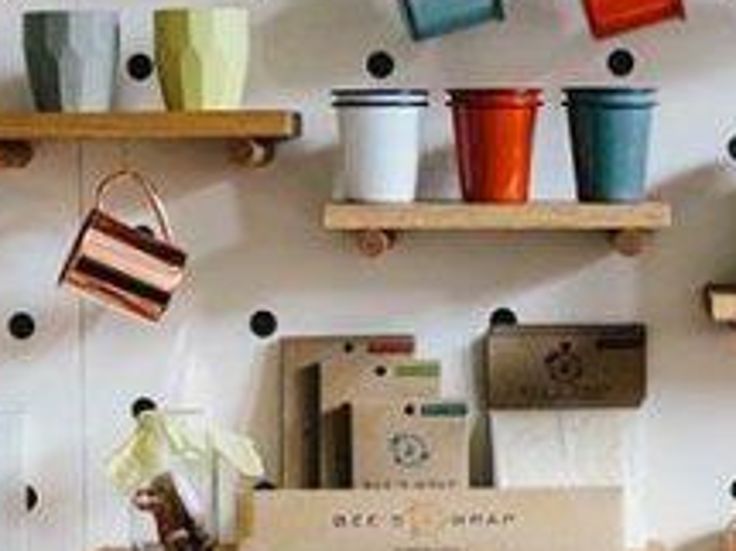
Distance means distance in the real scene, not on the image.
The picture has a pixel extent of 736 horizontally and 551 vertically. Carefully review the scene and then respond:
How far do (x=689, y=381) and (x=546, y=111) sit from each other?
31cm

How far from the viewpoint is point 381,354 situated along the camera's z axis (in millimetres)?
2630

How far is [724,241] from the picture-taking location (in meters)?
2.61

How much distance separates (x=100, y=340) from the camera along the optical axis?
2.68 metres

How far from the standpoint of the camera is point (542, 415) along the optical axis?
2613 mm

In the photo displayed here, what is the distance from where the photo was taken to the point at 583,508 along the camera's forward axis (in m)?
2.49

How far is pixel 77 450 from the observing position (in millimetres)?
2688

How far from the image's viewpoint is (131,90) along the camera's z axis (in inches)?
105

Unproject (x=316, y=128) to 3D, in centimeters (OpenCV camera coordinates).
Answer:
(-5, -15, 264)

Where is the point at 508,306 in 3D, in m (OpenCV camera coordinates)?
(0.14, 0.03, 2.64)

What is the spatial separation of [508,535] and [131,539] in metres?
0.42

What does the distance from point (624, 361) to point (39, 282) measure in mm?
603

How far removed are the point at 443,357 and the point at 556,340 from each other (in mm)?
120

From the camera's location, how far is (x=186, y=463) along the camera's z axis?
102 inches

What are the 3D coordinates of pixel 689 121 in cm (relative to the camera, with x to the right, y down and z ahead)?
(32, -16, 261)

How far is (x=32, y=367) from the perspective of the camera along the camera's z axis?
2688 millimetres

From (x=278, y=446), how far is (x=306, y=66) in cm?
39

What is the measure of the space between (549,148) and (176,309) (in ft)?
1.36
